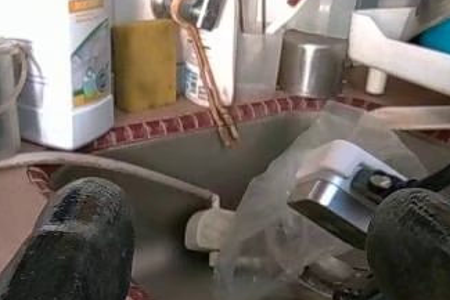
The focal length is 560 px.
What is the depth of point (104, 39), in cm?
49.5
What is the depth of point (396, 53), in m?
0.64
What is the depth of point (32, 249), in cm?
7.6
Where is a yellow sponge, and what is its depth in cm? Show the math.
Position in the image: (143, 43)
Endpoints: (144, 21), (144, 108)
Apparent size = 108 − 21 = 87 px
Physical size ≈ 9.1 cm
Depth = focal length × physical size ÷ apparent size = 560 × 9.1 ÷ 87 = 58.6 cm
